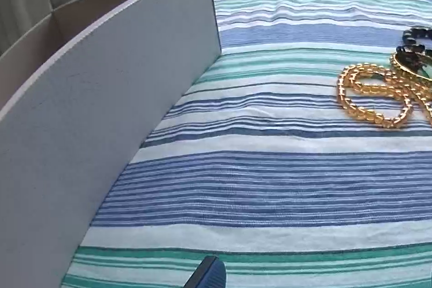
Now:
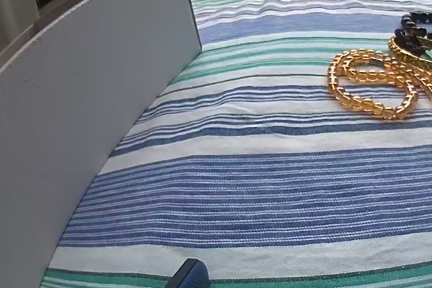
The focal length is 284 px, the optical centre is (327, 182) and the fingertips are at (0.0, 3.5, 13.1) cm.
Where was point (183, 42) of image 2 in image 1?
[205, 46]
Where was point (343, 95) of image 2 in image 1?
[350, 105]
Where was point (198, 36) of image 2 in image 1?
[219, 41]
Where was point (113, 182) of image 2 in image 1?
[147, 170]
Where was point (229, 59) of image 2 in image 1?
[248, 65]
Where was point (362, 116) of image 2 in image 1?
[365, 124]
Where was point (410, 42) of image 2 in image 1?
[409, 58]
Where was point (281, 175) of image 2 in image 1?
[299, 170]
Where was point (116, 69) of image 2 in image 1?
[150, 69]
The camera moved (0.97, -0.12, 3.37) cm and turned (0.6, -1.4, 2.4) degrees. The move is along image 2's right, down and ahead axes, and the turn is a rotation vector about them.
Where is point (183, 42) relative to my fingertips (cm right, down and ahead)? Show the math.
In image 1: (205, 46)
Lens distortion: too large to triangulate
Depth by eye: about 19.9 cm
Right of the camera: about -12.3 cm
Down from the camera: about -11.9 cm
Offset = (right, down, depth) - fingertips = (-12.3, -11.9, 19.9) - (0.0, 3.5, 13.1) = (-12.3, -15.4, 6.8) cm
Would closing now pinch that exact spot? no
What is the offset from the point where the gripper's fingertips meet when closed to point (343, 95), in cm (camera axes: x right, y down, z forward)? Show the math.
In image 1: (350, 105)
Lens distortion: small
Corrected for the turn = (350, 105) rotated by (-0.6, 1.4, -2.4) degrees = (354, 107)
Shift in y = 107 - 95 = 12 px
Pixels from centre = 107 - 182 = -75 px
Depth = (focal length * move down - pixels from centre * move ahead) / shift = (284 * (-0.12) - (-75) * 3.37) / 12 = (-34.08 - (-252.75)) / 12 = 218.67 / 12 = 18.2 cm
Right of the camera: about 1.1 cm
Down from the camera: about -5.8 cm
Offset = (right, down, depth) - fingertips = (1.1, -5.8, 18.2) - (0.0, 3.5, 13.1) = (1.1, -9.3, 5.1) cm
Would closing now pinch that exact spot? no
